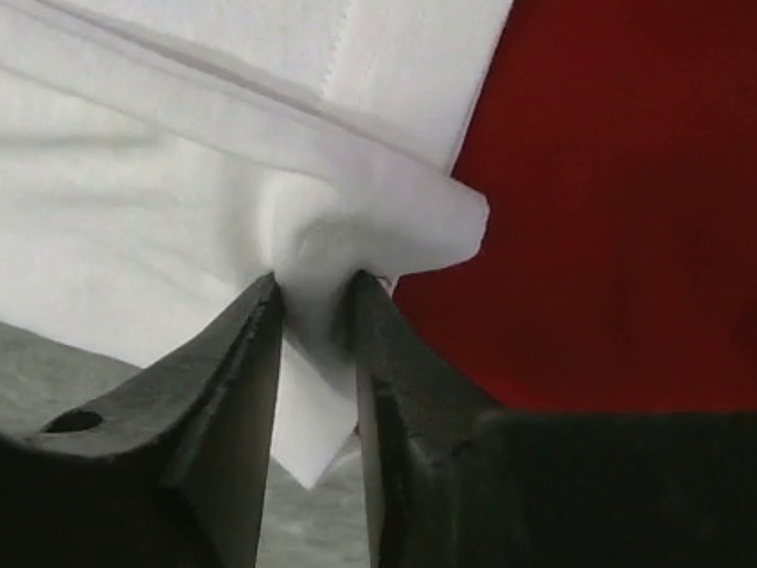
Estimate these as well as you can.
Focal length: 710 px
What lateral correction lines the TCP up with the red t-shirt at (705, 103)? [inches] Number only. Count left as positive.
-2.7
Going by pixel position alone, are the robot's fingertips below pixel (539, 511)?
no
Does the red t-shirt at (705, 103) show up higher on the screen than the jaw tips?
yes
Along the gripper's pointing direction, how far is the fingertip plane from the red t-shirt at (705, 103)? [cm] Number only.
1.0
